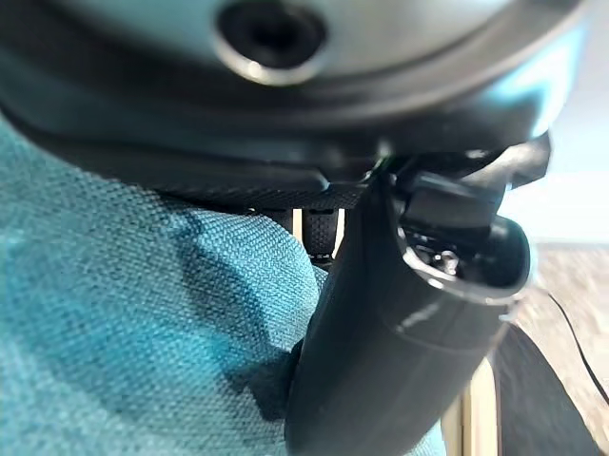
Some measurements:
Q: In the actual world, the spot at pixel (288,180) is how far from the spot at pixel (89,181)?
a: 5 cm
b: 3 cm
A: a: 5 cm
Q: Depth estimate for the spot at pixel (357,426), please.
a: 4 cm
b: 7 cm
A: b: 7 cm
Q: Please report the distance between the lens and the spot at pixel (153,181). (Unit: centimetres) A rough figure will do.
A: 6 cm
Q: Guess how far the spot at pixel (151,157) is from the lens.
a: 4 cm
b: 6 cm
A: b: 6 cm
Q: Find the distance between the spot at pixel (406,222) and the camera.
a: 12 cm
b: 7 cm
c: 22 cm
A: b: 7 cm
